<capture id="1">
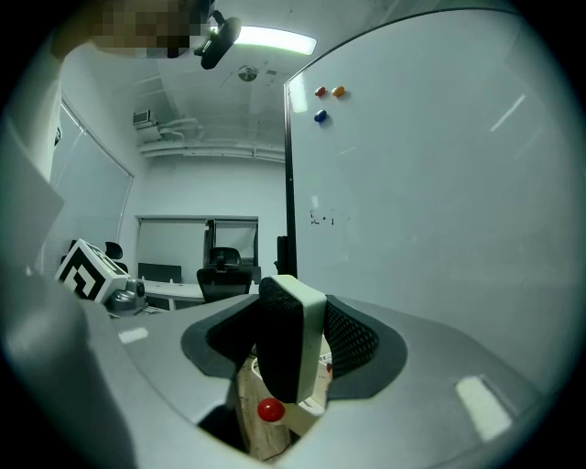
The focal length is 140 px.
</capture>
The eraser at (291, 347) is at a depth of 8.4 centimeters.
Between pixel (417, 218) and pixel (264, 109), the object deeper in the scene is pixel (264, 109).
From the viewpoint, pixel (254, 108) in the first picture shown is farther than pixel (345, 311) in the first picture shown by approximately 178.9 centimeters.
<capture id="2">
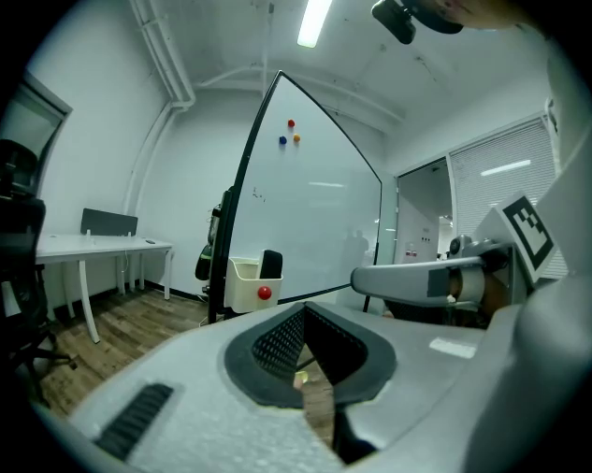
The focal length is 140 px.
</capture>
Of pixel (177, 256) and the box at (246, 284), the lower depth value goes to the box at (246, 284).
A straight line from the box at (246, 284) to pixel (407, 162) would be 274.1 centimeters long.
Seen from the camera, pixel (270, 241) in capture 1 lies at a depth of 219.6 centimeters.
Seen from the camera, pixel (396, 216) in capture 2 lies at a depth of 200.4 centimeters.
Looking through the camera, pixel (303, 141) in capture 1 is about 26.9 centimeters away.
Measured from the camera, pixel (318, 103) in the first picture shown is 25.2 centimeters away.
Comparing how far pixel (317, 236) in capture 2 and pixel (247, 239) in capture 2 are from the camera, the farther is pixel (317, 236) in capture 2.
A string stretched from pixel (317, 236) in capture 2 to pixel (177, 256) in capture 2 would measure 197.4 centimeters.
